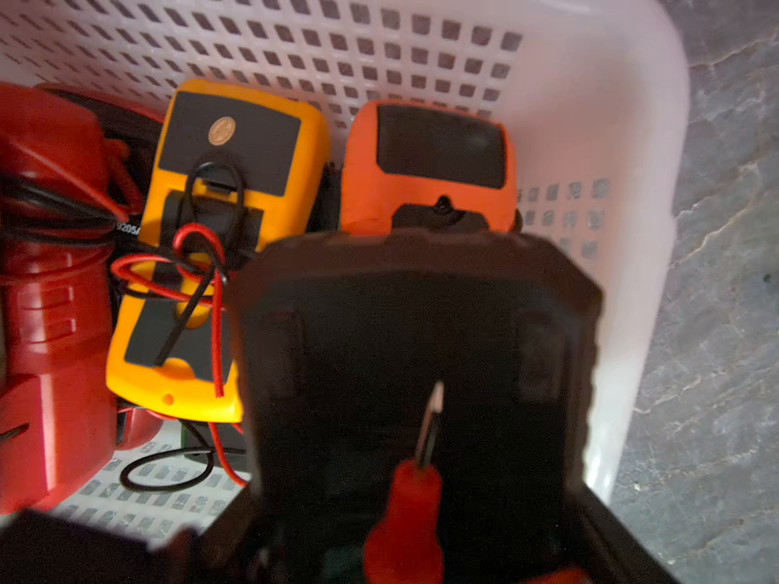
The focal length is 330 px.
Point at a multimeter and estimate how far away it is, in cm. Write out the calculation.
Pixel: (429, 163)
Endpoints: (343, 167), (515, 167)
Size in the image = 515 - 343 = 172 px
Real size ≈ 7.3 cm
Depth = focal length · real size / size in the image = 330 · 7.3 / 172 = 14.0 cm
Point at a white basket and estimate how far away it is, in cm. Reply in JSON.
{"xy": [575, 69], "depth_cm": 11.0}
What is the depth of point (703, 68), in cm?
19.3
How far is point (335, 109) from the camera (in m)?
0.161
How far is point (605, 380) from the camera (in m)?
0.113
